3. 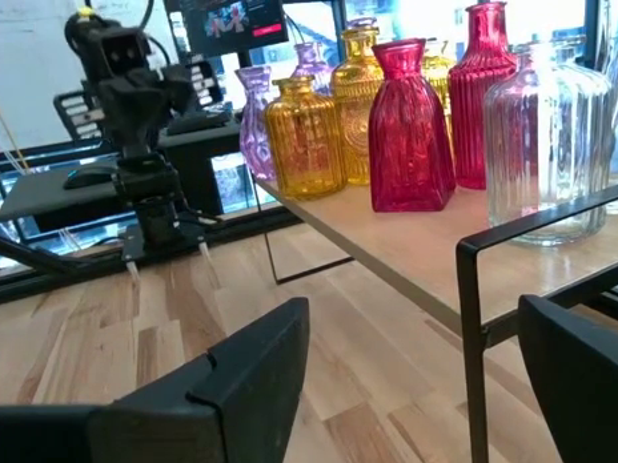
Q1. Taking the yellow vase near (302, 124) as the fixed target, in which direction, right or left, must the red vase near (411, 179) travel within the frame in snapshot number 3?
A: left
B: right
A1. A

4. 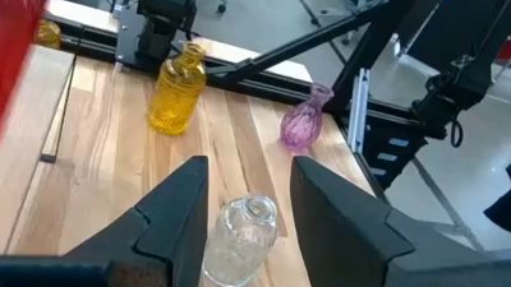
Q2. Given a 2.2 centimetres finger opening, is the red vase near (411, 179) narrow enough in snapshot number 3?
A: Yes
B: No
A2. B

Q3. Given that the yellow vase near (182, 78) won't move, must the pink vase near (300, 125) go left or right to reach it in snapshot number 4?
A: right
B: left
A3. B

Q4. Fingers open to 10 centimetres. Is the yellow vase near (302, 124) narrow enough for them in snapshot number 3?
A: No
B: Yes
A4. B

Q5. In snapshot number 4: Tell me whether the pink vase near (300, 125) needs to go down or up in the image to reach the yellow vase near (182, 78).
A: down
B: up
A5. B

